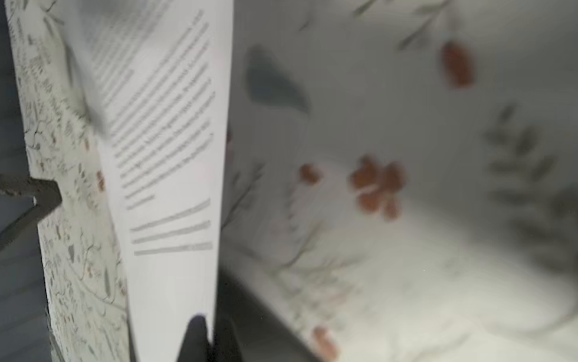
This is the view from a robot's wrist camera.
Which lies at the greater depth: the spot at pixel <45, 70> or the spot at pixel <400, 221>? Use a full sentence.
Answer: Of the spot at pixel <45, 70> and the spot at pixel <400, 221>, the one farther from the camera is the spot at pixel <45, 70>.
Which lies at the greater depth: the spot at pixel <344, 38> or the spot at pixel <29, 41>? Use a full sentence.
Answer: Of the spot at pixel <344, 38> and the spot at pixel <29, 41>, the one farther from the camera is the spot at pixel <29, 41>.
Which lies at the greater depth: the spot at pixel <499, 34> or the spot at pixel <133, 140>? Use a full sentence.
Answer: Of the spot at pixel <499, 34> and the spot at pixel <133, 140>, the one farther from the camera is the spot at pixel <133, 140>.
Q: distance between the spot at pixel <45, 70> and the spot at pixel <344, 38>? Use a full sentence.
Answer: The vector from the spot at pixel <45, 70> to the spot at pixel <344, 38> has a length of 334 mm.
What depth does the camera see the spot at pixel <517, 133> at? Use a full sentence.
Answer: The z-distance from the camera to the spot at pixel <517, 133> is 88 mm.
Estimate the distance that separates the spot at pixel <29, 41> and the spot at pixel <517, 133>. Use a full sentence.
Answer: In the real scene, the spot at pixel <29, 41> and the spot at pixel <517, 133> are separated by 426 mm, point to point.
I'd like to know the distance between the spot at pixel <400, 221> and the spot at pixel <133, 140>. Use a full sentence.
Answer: Measured in 3D, the distance from the spot at pixel <400, 221> to the spot at pixel <133, 140> is 161 mm.
